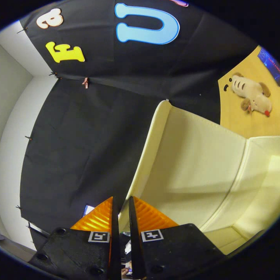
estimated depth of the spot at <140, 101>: 0.974 m
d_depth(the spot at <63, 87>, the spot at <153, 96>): 0.169 m
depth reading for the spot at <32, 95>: 1.266 m
